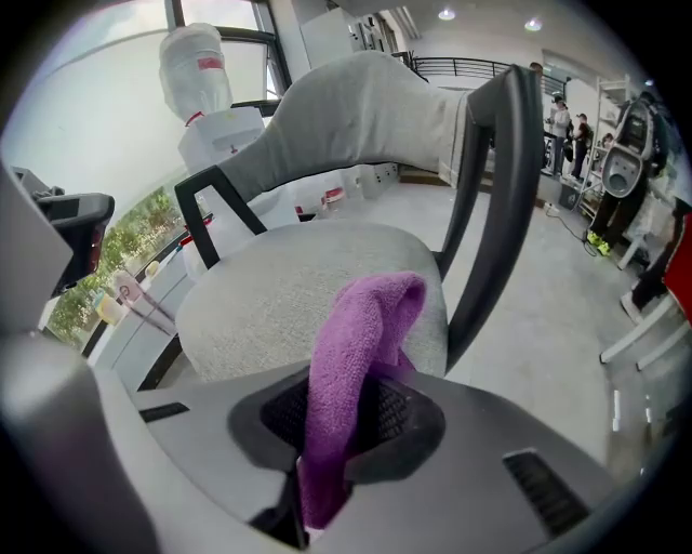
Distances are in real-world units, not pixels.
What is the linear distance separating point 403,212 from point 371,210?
0.932 feet

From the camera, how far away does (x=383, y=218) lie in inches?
48.46

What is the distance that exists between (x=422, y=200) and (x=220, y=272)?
64.81 inches

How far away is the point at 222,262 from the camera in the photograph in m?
0.32

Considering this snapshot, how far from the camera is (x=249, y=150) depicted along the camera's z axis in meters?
0.30

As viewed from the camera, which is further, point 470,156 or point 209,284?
point 209,284

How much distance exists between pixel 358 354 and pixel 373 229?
0.835 ft

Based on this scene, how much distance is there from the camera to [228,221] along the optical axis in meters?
0.60

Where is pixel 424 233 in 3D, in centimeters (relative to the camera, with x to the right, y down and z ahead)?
(54.0, -31.9, 100.2)

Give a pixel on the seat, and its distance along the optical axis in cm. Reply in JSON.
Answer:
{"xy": [280, 292], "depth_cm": 20.9}

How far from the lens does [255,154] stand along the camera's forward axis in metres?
0.31

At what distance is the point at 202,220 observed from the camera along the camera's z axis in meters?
0.28

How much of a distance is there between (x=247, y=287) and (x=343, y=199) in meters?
1.31

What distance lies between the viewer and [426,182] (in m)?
1.67

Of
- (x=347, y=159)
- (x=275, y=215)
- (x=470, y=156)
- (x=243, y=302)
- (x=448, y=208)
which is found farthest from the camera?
(x=448, y=208)

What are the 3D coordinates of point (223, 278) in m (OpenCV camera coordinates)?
(-0.224, -0.005, 0.266)

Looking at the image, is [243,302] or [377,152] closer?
[243,302]

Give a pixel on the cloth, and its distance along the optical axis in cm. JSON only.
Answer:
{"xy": [361, 347], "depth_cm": 7.4}

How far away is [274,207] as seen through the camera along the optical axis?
70.5 centimetres
